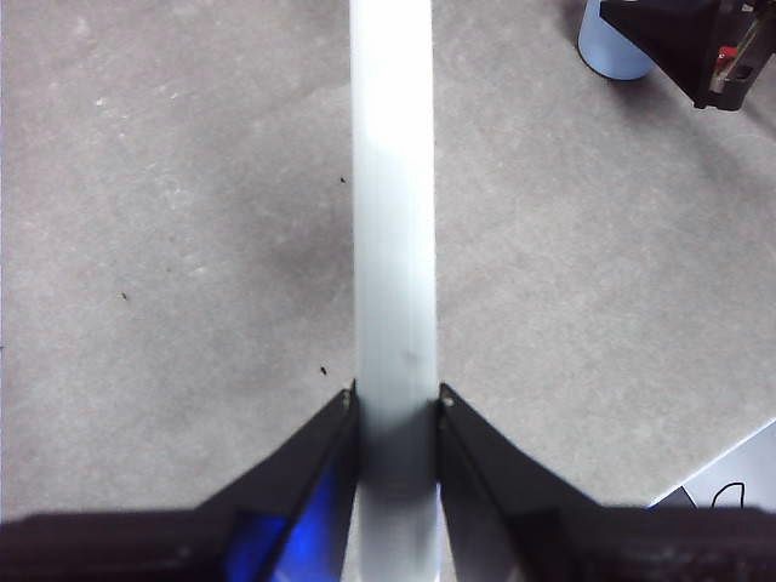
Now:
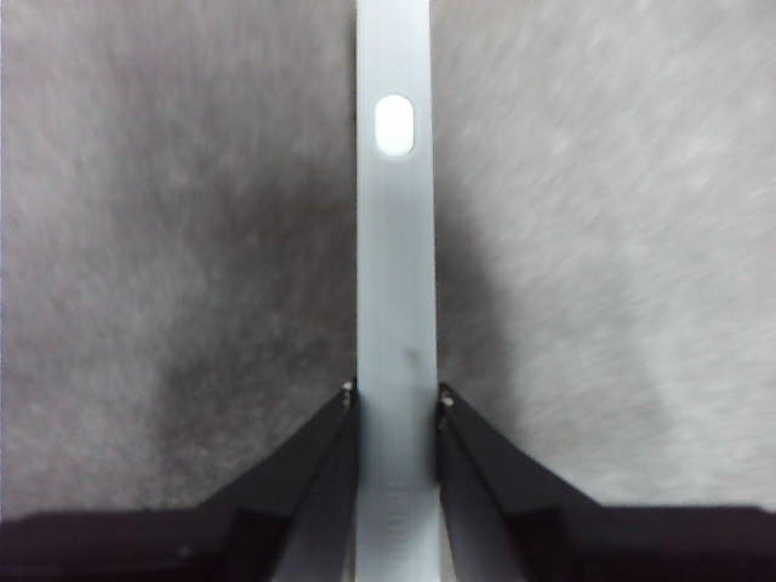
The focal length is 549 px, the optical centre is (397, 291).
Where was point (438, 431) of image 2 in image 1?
on the gripper
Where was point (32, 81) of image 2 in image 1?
[202, 223]
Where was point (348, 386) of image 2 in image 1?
on the gripper
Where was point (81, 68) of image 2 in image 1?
[219, 210]
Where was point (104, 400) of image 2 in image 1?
[289, 335]
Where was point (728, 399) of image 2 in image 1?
[556, 242]
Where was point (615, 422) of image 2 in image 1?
[504, 271]
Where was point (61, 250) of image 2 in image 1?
[247, 286]
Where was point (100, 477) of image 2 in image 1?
[300, 362]
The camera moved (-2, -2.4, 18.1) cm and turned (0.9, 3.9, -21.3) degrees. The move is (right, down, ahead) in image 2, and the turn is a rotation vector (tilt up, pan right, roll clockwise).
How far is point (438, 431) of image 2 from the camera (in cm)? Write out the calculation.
In image 1: it moves with the camera, so can't triangulate
Estimated depth: about 11.9 cm
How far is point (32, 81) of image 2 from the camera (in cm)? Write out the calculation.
In image 1: (202, 223)
Lens distortion: small
With the camera's turn undone = (202, 223) rotated by (-0.9, -3.9, 21.3) degrees = (198, 155)
Shift in x = 198 - 32 = 166 px
Pixels from centre = 198 - 397 = -199 px
Depth = (focal length * move right - pixels from centre * move ahead) / shift = (549 * (-2) - (-199) * 18.1) / 166 = (-1098 - (-3601.9)) / 166 = 2503.9 / 166 = 15.1 cm
